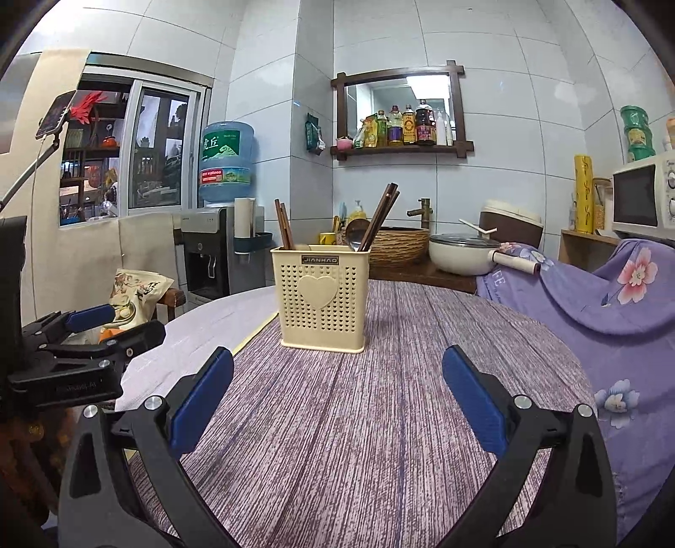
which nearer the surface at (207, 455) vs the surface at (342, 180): the surface at (207, 455)
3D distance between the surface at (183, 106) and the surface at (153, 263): 34.2 inches
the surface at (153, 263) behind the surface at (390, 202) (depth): 24.9 inches
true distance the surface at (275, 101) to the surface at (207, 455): 53.6 inches
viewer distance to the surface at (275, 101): 41.8 inches
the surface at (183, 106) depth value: 40.5 inches
